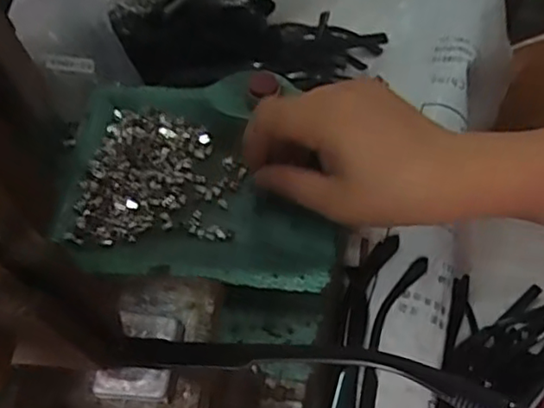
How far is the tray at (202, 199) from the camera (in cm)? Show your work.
Edge pixels: (53, 236), (341, 236)
Real size ≈ 20.5 cm
Size in the image = 341 − 53 = 288 px
Focal length ≈ 620 px
Depth = focal length × real size / size in the image = 620 × 20.5 / 288 = 44.1 cm
